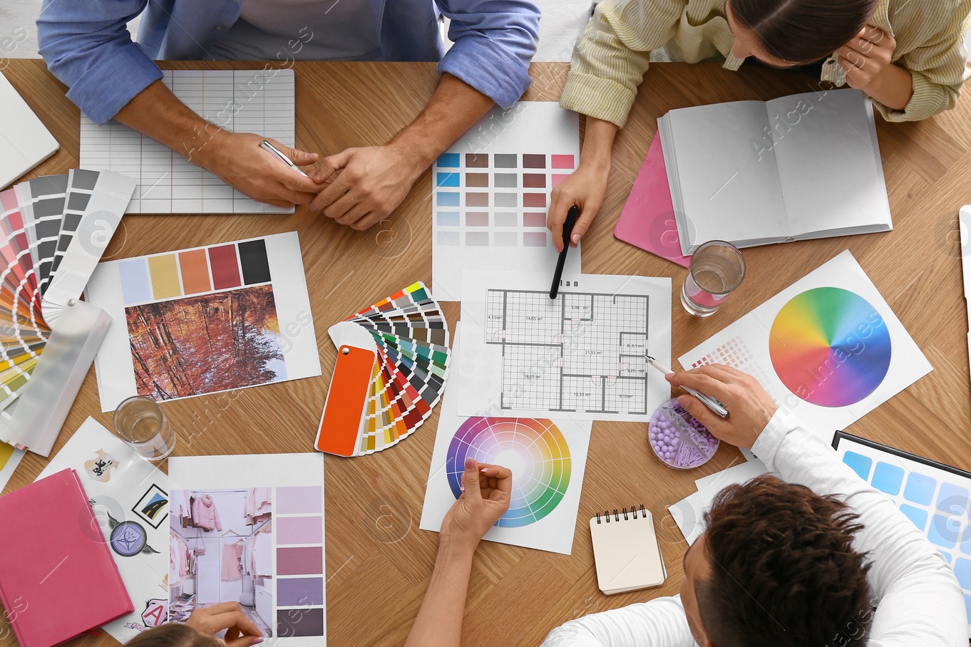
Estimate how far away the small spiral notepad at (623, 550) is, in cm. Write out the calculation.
Edges: (620, 508), (635, 589)
Real span ≈ 13.5 cm
Apparent span = √((635 - 620)² + (589 - 508)²) = 82 px
Focal length ≈ 730 px
Depth = focal length × real span / apparent span = 730 × 13.5 / 82 = 120.2 cm
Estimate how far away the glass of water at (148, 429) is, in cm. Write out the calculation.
Edges: (119, 404), (172, 450)
Real span ≈ 11.4 cm
Apparent span = √((172 - 119)² + (450 - 404)²) = 70 px
Depth = focal length × real span / apparent span = 730 × 11.4 / 70 = 118.9 cm
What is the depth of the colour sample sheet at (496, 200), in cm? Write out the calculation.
Edges: (575, 113), (435, 299)
Real span ≈ 41.7 cm
Apparent span = √((575 - 435)² + (299 - 113)²) = 233 px
Depth = focal length × real span / apparent span = 730 × 41.7 / 233 = 130.6 cm
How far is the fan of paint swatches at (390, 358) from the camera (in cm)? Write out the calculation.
Edges: (384, 298), (383, 449)
Real span ≈ 25.6 cm
Apparent span = √((384 - 383)² + (449 - 298)²) = 151 px
Depth = focal length × real span / apparent span = 730 × 25.6 / 151 = 123.8 cm
